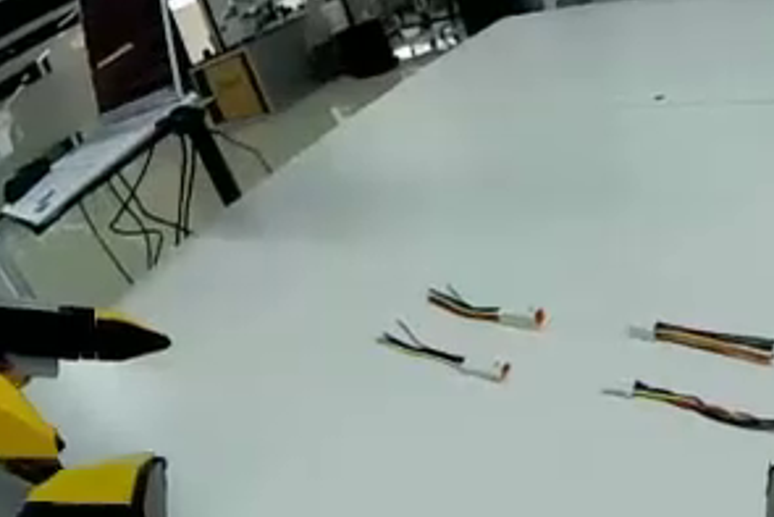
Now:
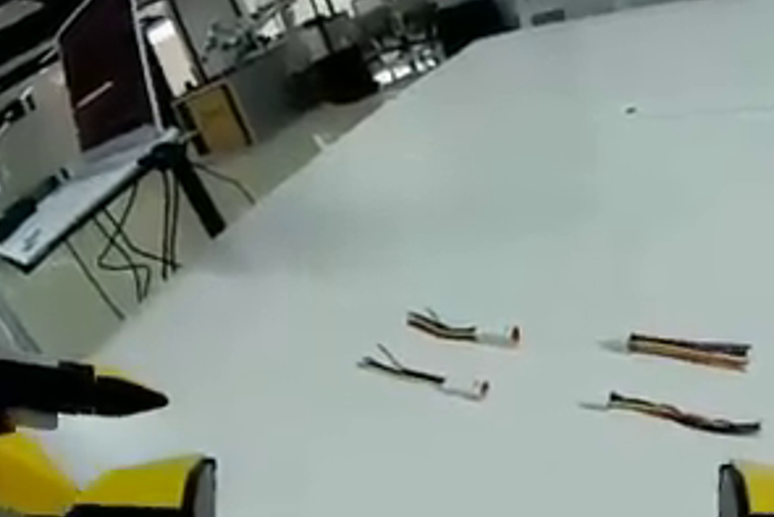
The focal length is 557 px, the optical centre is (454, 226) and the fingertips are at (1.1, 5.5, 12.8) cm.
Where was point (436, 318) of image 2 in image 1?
[458, 296]
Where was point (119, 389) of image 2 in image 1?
[121, 332]
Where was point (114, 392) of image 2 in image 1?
[116, 335]
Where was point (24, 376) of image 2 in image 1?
[22, 322]
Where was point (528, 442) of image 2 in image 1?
[550, 427]
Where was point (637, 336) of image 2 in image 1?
[663, 324]
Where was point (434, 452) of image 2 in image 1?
[451, 434]
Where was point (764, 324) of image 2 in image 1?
out of view
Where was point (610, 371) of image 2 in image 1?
[634, 358]
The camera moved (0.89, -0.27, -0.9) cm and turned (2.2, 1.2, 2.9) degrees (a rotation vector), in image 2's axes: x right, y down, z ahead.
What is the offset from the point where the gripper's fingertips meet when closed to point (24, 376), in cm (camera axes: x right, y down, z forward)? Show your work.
Match in image 1: (22, 322)
Lens distortion: too large to triangulate
Depth ~ 22.2 cm
Right of the camera ~ -22.8 cm
Down from the camera ~ 7.9 cm
Offset = (right, down, depth) - fingertips = (-22.8, 7.9, 22.2) - (1.1, 5.5, 12.8) = (-23.9, 2.4, 9.4) cm
Would the fingertips close on that exact spot? no
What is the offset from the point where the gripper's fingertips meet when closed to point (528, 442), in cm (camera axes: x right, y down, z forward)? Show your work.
Match in image 1: (550, 427)
Lens distortion: small
With the camera's turn undone = (550, 427) rotated by (-2.2, -1.2, -2.9) degrees = (550, 446)
Disparity in x = 550 - 528 = 22 px
Pixels from centre = 550 - 454 = 96 px
Depth = (focal length * move right - pixels from centre * move ahead) / disparity = (557 * 0.89 - 96 * (-0.9)) / 22 = (495.73 - (-86.4)) / 22 = 582.13 / 22 = 26.5 cm
Right of the camera ~ 3.8 cm
Down from the camera ~ 10.9 cm
Offset = (right, down, depth) - fingertips = (3.8, 10.9, 26.5) - (1.1, 5.5, 12.8) = (2.7, 5.4, 13.7) cm
Would the fingertips close on that exact spot? no
